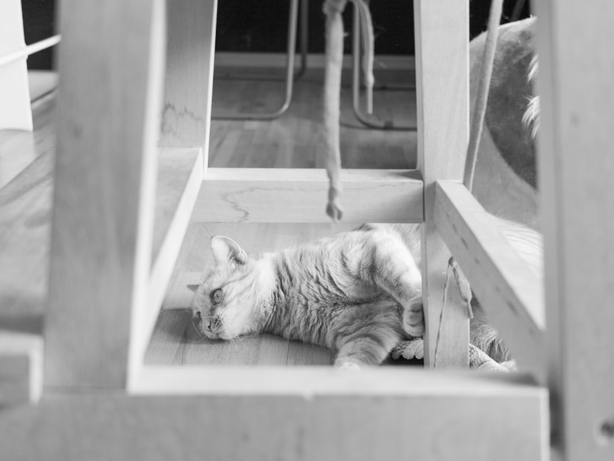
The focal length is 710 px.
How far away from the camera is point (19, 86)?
2.23 metres

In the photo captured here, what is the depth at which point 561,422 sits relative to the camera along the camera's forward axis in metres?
0.45

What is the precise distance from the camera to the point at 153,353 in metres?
1.12

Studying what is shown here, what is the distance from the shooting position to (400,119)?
300 cm

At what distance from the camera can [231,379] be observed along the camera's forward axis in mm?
459

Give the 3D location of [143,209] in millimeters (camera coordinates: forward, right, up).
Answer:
(428, -97, 12)

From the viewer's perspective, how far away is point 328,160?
50cm

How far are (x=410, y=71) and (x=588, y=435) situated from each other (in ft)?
11.8

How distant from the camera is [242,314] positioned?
49.8 inches

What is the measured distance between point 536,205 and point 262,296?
596 mm

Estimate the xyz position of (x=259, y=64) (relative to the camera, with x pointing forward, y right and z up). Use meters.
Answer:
(3.96, -0.26, 0.92)

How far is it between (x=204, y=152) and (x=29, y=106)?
1625 mm

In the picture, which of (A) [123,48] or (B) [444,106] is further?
(B) [444,106]

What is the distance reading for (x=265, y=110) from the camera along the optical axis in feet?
10.3

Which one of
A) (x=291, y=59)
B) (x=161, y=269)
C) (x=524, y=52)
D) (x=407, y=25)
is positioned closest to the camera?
(x=161, y=269)

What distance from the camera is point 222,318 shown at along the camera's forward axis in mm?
1208

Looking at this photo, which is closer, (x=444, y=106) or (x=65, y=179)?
(x=65, y=179)

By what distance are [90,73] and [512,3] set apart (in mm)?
3045

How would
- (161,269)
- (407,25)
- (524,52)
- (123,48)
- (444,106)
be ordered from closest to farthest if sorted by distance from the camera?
(123,48) → (161,269) → (444,106) → (524,52) → (407,25)

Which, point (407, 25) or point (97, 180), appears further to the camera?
point (407, 25)

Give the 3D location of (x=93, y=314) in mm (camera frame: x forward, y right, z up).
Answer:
(435, -129, -51)

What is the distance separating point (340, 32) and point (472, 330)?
2.47 feet

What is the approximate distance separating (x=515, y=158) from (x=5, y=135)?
5.32 ft
